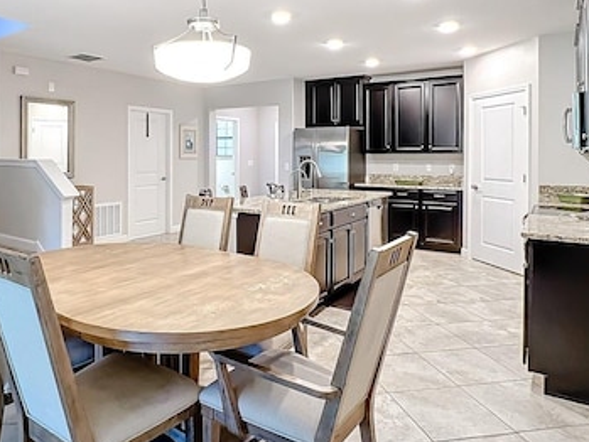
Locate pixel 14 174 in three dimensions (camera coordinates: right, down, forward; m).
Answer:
(-2.80, -0.46, 4.46)

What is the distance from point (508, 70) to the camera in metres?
5.23

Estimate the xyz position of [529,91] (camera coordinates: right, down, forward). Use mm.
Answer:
(2293, -1315, 4964)

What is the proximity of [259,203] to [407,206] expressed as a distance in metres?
3.06

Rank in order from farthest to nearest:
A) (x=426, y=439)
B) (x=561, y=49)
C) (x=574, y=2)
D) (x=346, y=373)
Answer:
(x=561, y=49)
(x=574, y=2)
(x=426, y=439)
(x=346, y=373)

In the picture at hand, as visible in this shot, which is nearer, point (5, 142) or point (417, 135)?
point (5, 142)

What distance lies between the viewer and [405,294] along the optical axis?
461cm

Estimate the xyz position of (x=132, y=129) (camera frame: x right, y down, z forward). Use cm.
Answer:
(-241, -137, 676)

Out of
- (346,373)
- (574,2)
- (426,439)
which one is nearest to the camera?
(346,373)

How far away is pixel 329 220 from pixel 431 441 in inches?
78.3

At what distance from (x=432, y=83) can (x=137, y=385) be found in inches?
222

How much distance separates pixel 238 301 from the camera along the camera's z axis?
187cm

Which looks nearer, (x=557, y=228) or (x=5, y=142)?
(x=557, y=228)

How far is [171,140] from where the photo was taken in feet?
24.5

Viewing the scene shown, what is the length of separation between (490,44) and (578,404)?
3.65 metres

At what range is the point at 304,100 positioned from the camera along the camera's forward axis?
7326mm

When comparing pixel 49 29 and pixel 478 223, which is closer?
pixel 49 29

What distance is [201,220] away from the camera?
3.05 m

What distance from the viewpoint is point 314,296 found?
1.99 metres

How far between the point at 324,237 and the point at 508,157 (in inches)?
100

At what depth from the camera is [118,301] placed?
180 cm

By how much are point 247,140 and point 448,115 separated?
4.23 m

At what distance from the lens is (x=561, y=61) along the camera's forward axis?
15.5 feet
